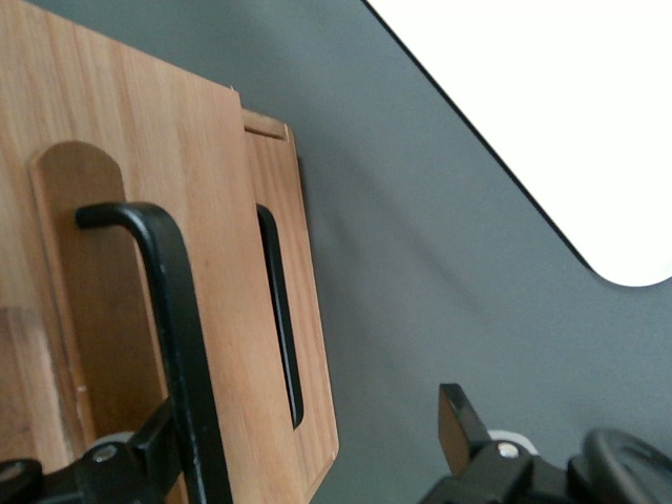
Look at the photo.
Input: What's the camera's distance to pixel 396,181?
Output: 37.0 centimeters
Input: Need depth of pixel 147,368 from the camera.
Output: 15.4 centimeters
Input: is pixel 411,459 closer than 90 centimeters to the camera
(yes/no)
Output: Yes
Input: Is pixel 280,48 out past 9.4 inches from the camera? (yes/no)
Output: Yes
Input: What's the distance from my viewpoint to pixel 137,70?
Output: 17.0 centimeters
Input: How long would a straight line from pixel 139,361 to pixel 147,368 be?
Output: 0.5 centimeters
